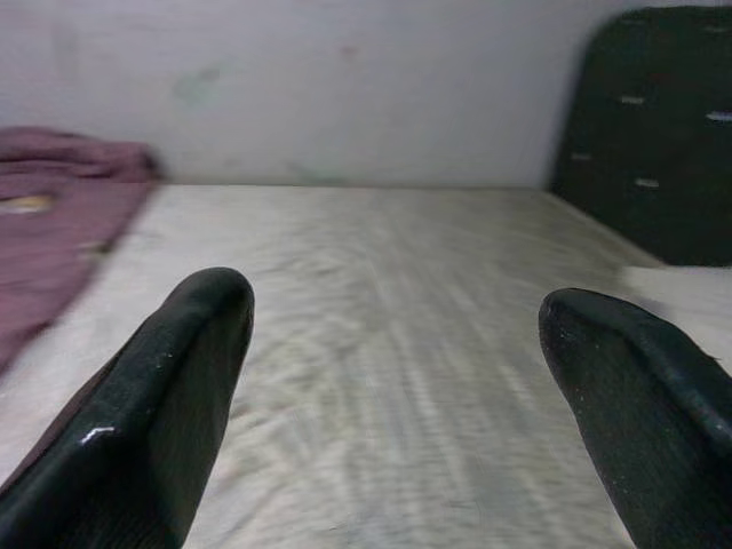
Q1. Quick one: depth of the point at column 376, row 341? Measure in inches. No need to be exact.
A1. ~30 inches

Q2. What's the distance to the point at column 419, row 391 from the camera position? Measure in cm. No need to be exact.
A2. ~66 centimeters

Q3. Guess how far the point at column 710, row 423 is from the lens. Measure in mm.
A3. ~58 millimeters

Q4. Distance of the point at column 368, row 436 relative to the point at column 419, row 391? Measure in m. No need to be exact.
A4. ~0.11 meters

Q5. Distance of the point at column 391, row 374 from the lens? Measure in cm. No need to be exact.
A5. ~69 centimeters

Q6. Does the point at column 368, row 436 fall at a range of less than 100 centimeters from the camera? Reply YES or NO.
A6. YES

